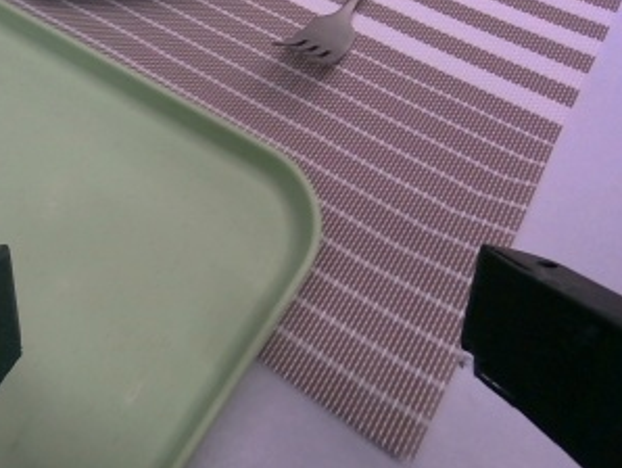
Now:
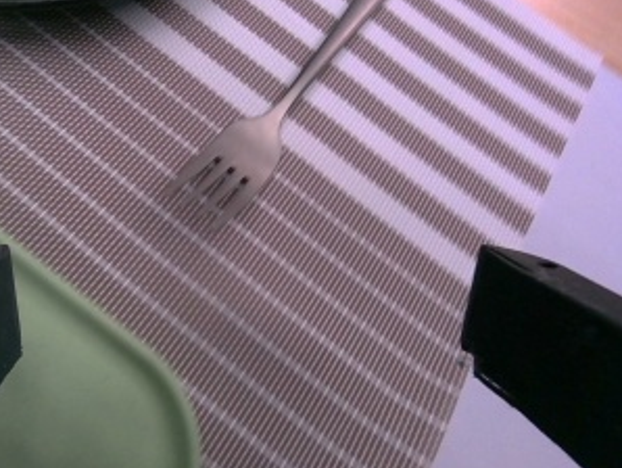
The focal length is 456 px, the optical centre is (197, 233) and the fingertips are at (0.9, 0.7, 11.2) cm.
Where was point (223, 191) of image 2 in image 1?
[308, 63]
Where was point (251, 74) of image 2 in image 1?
out of view
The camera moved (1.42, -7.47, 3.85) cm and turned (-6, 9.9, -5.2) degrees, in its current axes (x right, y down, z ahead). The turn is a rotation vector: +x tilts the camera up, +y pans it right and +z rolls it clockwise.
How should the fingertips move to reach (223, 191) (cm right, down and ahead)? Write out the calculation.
In image 1: (308, 63)
Lens distortion: small
Without the rotation = (308, 63) rotated by (6, -9.9, 5.2) degrees = (247, 20)
Disparity in y = 20 − 191 = -171 px
Pixels from centre = 20 − 233 = -213 px
Depth = (focal length × move down − pixels from centre × move ahead) / disparity = (456 × (-7.47) − (-213) × 3.85) / (-171) = (-3406.32 − (-820.05)) / (-171) = -2586.27 / (-171) = 15.1 cm
Right of the camera = (x − centre x) × depth / focal length = (223 − 197) × 15.1 / 456 = 0.9 cm
Down from the camera = (y − centre y) × depth / focal length = (191 − 233) × 15.1 / 456 = -1.4 cm
From the fingertips = (right, down, depth) − fingertips = (0.9, -1.4, 15.1) − (0.9, 0.7, 11.2) = (0.0, -2.1, 3.9) cm
Between the fingers? no
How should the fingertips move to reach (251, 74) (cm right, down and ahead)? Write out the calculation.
In image 1: out of view, so can't triangulate
Estimated depth ≈ 17.1 cm
Right of the camera = (x − centre x) × depth / focal length = (251 − 197) × 17.1 / 456 = 2.0 cm
Down from the camera = (y − centre y) × depth / focal length = (74 − 233) × 17.1 / 456 = -6.0 cm
From the fingertips = (right, down, depth) − fingertips = (2.0, -6.0, 17.1) − (0.9, 0.7, 11.2) = (1.1, -6.7, 5.9) cm
Between the fingers? no
